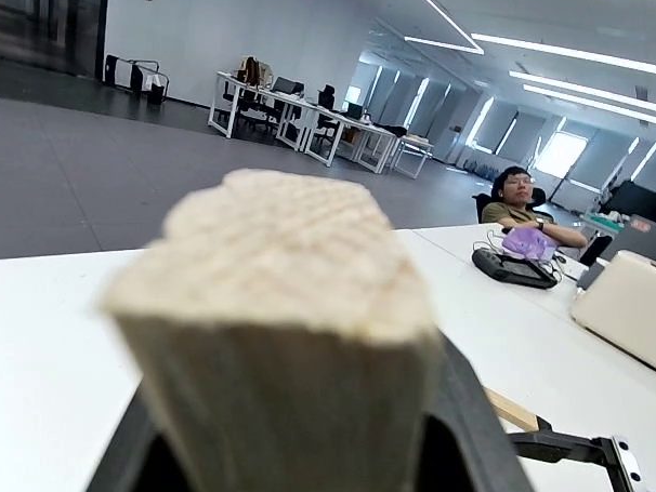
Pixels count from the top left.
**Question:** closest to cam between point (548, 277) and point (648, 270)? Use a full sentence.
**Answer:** When point (548, 277) and point (648, 270) are compared by distance to the camera, the closer is point (648, 270).

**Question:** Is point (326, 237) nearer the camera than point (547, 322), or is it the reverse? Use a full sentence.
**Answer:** Point (326, 237) and point (547, 322) differ in depth, and the closer of them is point (326, 237).

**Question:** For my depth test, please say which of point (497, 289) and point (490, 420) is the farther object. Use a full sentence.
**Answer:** Seen from the camera, of point (497, 289) and point (490, 420) the further one is point (497, 289).

